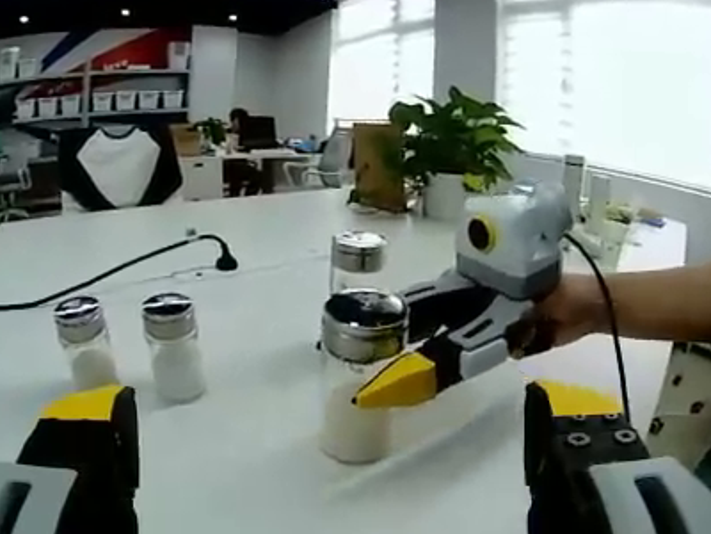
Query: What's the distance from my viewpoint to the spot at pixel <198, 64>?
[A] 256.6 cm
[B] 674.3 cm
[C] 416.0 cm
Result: [C] 416.0 cm
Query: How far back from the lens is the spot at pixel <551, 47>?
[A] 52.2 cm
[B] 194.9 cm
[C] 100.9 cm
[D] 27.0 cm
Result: [B] 194.9 cm
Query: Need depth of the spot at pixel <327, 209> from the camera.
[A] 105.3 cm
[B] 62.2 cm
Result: [A] 105.3 cm
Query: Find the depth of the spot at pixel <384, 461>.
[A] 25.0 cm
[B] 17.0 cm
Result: [A] 25.0 cm
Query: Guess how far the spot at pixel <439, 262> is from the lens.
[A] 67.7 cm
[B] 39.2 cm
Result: [A] 67.7 cm
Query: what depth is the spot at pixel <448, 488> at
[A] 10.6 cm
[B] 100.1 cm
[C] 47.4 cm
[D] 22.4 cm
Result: [D] 22.4 cm
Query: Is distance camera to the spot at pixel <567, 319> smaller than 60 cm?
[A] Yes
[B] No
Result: [A] Yes
